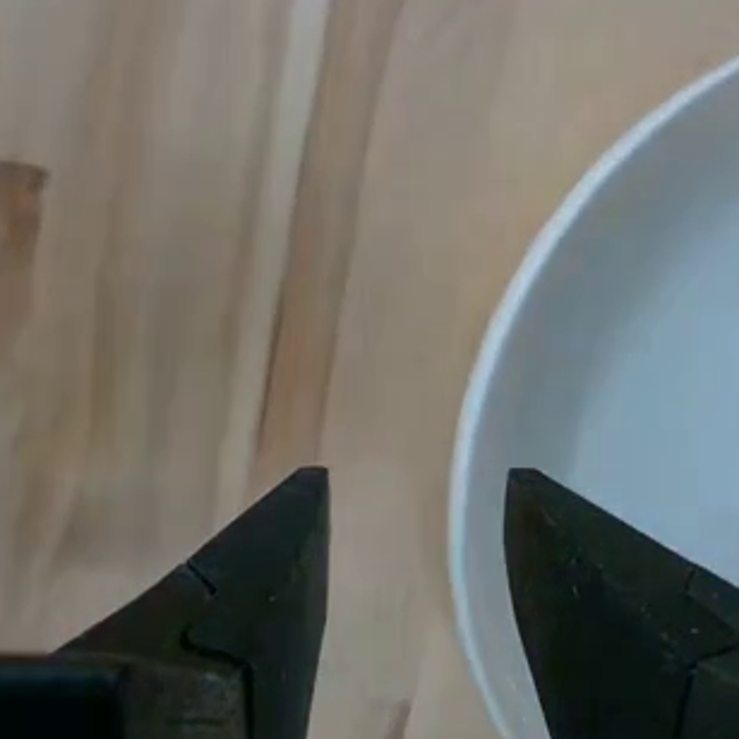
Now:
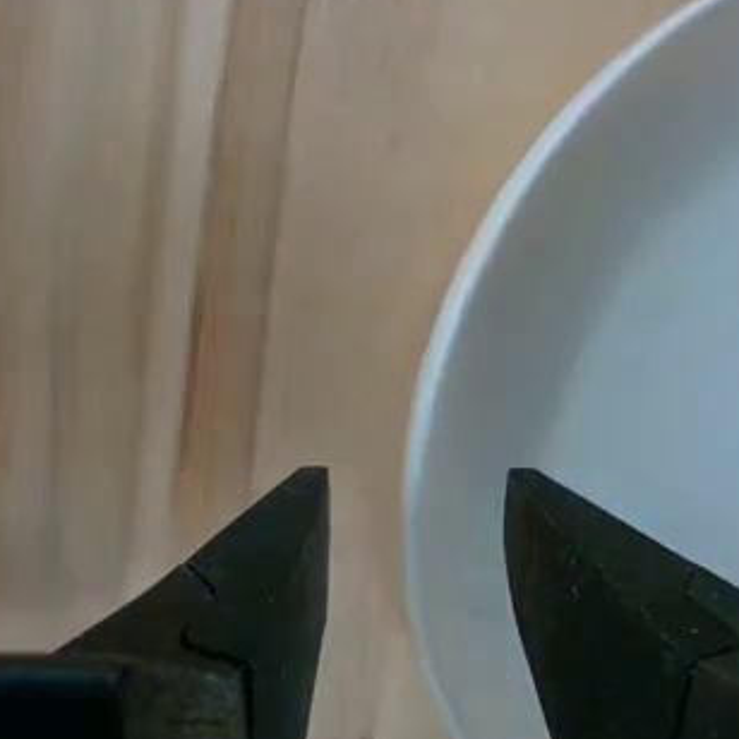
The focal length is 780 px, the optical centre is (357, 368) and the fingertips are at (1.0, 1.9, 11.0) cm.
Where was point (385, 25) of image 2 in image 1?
[457, 70]
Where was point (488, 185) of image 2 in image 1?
[539, 211]
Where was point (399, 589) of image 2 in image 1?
[443, 568]
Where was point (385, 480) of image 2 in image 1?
[435, 466]
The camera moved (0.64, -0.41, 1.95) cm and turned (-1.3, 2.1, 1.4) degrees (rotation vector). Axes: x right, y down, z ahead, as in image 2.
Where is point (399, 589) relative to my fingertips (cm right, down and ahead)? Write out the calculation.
Same point in image 1: (443, 568)
Lens distortion: small
With the camera's turn undone = (443, 568) rotated by (1.3, -2.1, -1.4) degrees = (418, 547)
Disparity in y = 547 - 589 = -42 px
Pixels from centre = 547 - 368 = 179 px
Depth = (focal length * move down - pixels from centre * move ahead) / disparity = (780 * (-0.41) - 179 * 1.95) / (-42) = (-319.8 - 349.05) / (-42) = -668.85 / (-42) = 15.9 cm
Right of the camera = (x - centre x) * depth / focal length = (399 - 357) * 15.9 / 780 = 0.9 cm
Down from the camera = (y - centre y) * depth / focal length = (589 - 368) * 15.9 / 780 = 4.5 cm
Offset = (right, down, depth) - fingertips = (0.9, 4.5, 15.9) - (1.0, 1.9, 11.0) = (-0.1, 2.6, 4.9) cm
Between the fingers? no
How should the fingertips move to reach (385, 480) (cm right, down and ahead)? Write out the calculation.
Same point in image 1: (435, 466)
Lens distortion: small
With the camera's turn undone = (435, 466) rotated by (1.3, -2.1, -1.4) degrees = (408, 446)
Disparity in y = 446 - 480 = -34 px
Pixels from centre = 446 - 368 = 78 px
Depth = (focal length * move down - pixels from centre * move ahead) / disparity = (780 * (-0.41) - 78 * 1.95) / (-34) = (-319.8 - 152.1) / (-34) = -471.9 / (-34) = 13.9 cm
Right of the camera = (x - centre x) * depth / focal length = (385 - 357) * 13.9 / 780 = 0.5 cm
Down from the camera = (y - centre y) * depth / focal length = (480 - 368) * 13.9 / 780 = 2.0 cm
Offset = (right, down, depth) - fingertips = (0.5, 2.0, 13.9) - (1.0, 1.9, 11.0) = (-0.5, 0.1, 2.9) cm
Between the fingers? no
